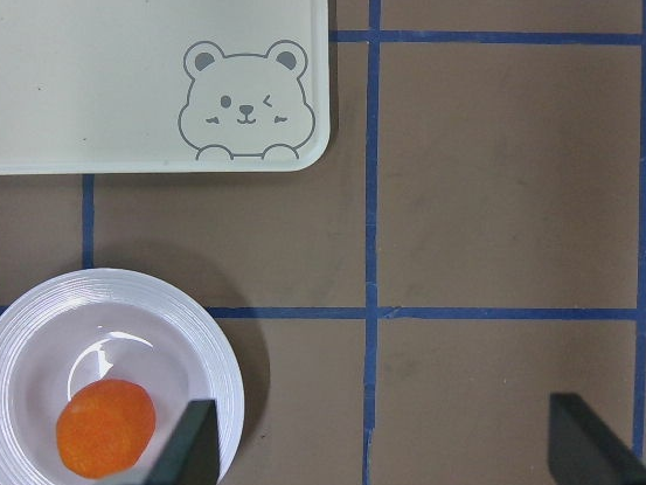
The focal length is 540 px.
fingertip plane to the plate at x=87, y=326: 290 millimetres.
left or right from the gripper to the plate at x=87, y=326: Left.
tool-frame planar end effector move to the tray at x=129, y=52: Left by 193 millimetres and up by 160 millimetres.
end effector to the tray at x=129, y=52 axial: 322 millimetres.
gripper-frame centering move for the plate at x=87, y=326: Left by 226 millimetres and down by 71 millimetres.
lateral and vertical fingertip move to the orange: Left by 188 millimetres and down by 128 millimetres.
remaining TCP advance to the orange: 236 millimetres.
